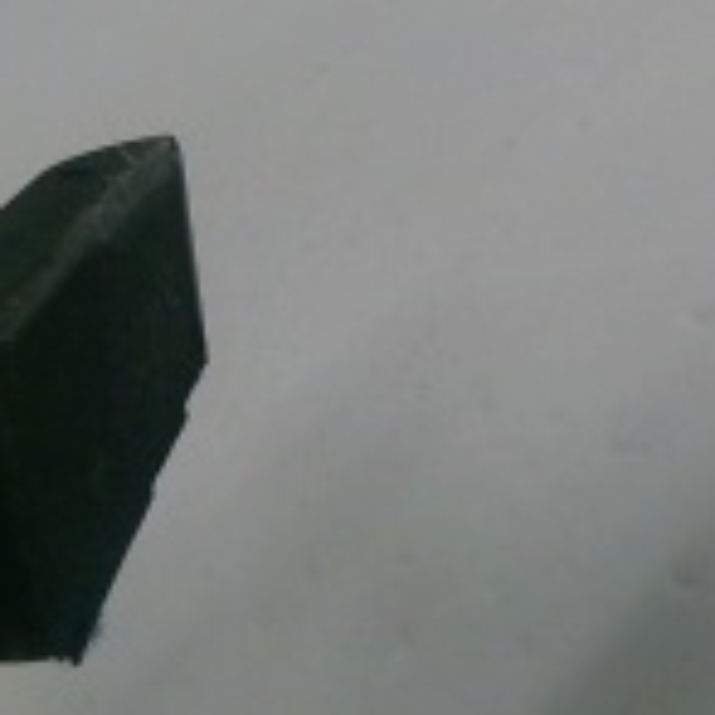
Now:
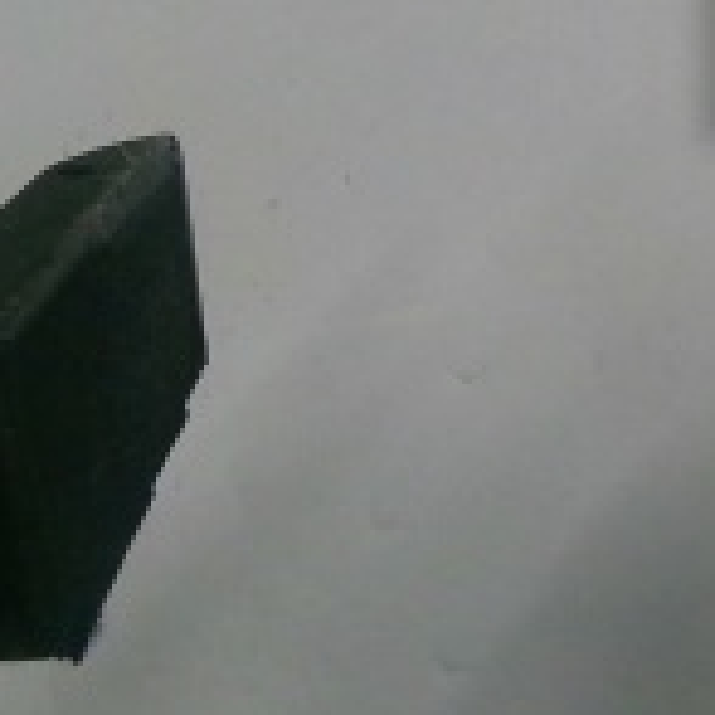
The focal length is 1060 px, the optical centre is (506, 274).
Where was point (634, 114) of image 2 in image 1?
out of view
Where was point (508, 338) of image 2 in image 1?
out of view
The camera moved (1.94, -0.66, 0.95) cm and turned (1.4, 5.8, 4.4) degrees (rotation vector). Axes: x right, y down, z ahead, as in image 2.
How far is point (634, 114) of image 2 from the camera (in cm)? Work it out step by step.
Match in image 1: out of view, so can't triangulate
Estimated depth ≈ 17.4 cm
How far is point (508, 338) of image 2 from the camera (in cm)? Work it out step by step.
Match in image 1: out of view, so can't triangulate
Estimated depth ≈ 15.5 cm
